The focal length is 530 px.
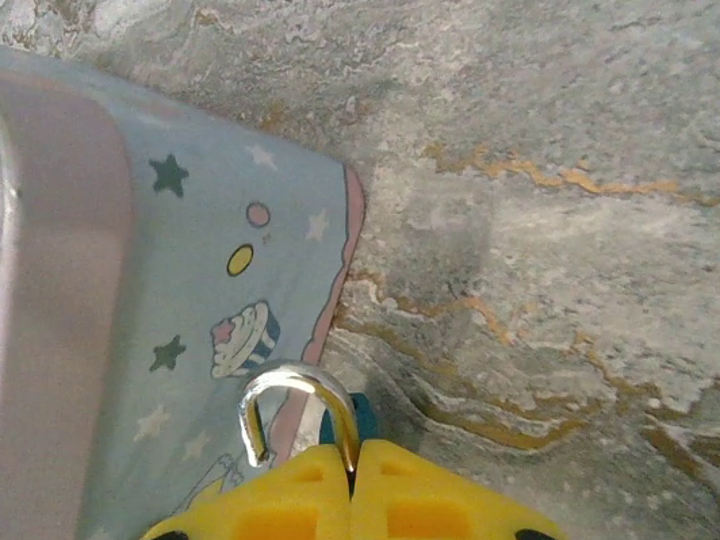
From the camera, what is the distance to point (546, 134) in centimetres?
9.6

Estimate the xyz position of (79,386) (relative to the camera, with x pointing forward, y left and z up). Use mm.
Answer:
(66, 36, -15)

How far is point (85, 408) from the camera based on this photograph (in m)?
0.07

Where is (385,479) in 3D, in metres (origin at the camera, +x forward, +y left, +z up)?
(0.077, -0.004, -0.031)

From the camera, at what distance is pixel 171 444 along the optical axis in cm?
8.8

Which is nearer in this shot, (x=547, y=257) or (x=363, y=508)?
(x=363, y=508)

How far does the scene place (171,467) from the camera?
9.0 cm

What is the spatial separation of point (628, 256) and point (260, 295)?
6.3 centimetres

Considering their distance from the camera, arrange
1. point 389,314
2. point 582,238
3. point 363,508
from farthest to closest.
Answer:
point 389,314, point 582,238, point 363,508

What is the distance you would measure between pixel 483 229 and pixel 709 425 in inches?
1.95

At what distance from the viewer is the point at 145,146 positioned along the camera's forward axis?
0.07m

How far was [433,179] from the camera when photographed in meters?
0.11

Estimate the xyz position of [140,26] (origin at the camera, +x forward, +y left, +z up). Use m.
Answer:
(0.160, 0.068, 0.075)

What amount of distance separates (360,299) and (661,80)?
2.80 inches

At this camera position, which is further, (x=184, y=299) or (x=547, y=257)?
(x=547, y=257)

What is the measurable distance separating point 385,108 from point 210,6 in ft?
0.22

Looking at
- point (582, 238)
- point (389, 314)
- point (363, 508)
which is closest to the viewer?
point (363, 508)

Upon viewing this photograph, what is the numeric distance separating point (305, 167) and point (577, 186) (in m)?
0.05

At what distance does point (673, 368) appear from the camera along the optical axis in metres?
0.09

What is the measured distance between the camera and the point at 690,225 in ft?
0.28

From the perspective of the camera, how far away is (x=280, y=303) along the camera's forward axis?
0.331ft

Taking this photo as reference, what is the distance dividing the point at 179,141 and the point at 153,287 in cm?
2.0

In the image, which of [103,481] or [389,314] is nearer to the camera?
[103,481]
